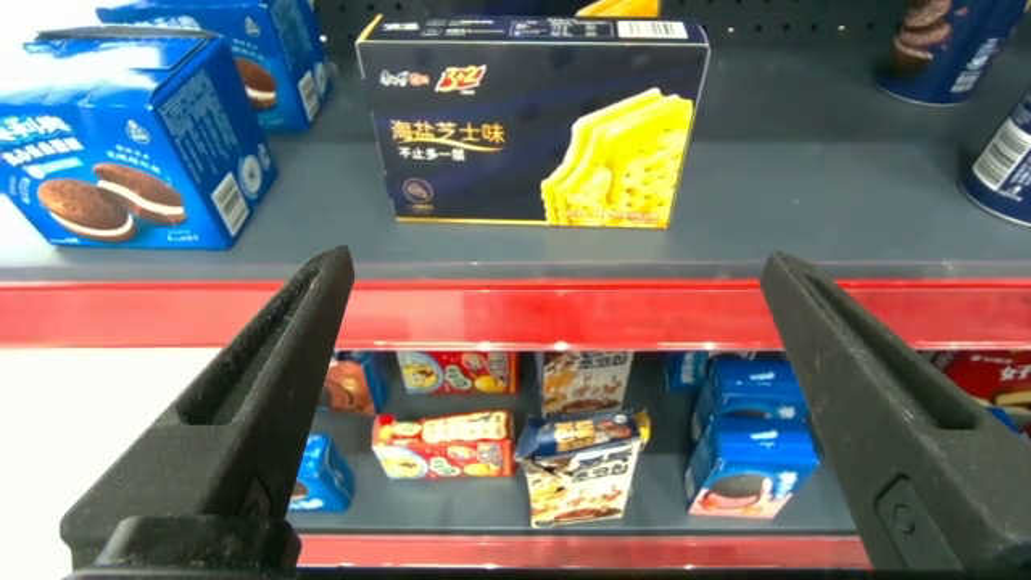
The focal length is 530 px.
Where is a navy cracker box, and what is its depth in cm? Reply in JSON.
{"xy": [535, 110], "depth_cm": 26.6}
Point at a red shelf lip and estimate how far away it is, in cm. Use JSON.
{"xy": [445, 314], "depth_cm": 30.2}
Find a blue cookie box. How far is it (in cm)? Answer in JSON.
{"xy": [131, 102], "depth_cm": 24.0}
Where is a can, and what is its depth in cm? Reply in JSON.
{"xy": [954, 33], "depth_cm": 37.0}
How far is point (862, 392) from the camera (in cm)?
8.9
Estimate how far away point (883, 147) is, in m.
0.376
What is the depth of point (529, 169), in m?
0.294
